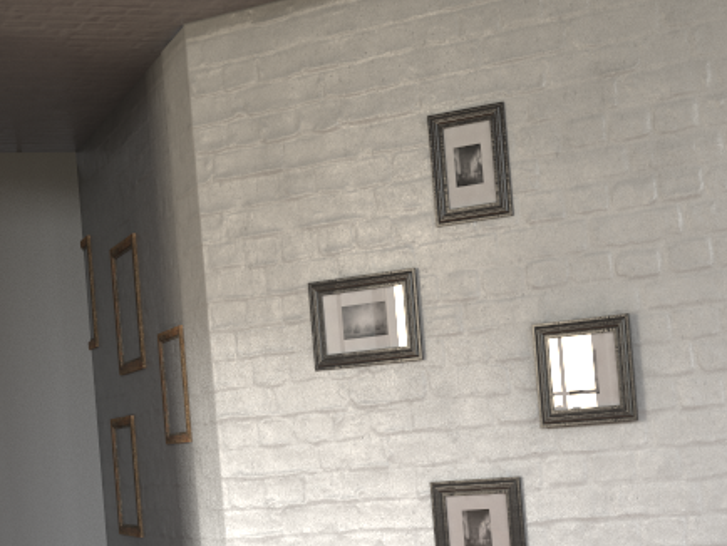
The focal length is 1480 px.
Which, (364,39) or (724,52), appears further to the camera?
(364,39)

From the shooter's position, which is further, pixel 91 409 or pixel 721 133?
pixel 91 409

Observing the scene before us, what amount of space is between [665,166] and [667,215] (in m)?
0.15

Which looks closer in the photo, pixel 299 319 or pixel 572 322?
pixel 572 322

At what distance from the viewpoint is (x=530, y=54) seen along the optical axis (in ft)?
16.3

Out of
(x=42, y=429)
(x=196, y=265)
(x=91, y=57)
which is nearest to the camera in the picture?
(x=196, y=265)

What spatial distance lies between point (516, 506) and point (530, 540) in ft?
0.39

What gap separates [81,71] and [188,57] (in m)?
0.78

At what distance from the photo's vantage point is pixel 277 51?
17.8 feet

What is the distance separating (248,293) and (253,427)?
49cm

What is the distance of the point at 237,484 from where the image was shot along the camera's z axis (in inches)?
212

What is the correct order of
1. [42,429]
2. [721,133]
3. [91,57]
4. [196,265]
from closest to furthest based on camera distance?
[721,133] → [196,265] → [91,57] → [42,429]

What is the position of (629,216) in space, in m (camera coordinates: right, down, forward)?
(0.85, -0.18, 4.79)

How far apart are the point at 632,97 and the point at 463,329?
932mm

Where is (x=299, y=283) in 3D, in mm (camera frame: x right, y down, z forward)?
(-231, 41, 5323)

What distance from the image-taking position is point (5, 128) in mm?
7081

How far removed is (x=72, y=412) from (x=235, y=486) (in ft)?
7.90

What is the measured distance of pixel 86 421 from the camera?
7591 millimetres

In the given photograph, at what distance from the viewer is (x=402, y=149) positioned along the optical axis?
16.9ft

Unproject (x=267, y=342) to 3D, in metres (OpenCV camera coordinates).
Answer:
(-0.35, 0.25, 5.37)

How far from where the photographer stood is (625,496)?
4.73 meters

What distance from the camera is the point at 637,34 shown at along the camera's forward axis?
4.81 meters

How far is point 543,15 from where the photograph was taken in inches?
195
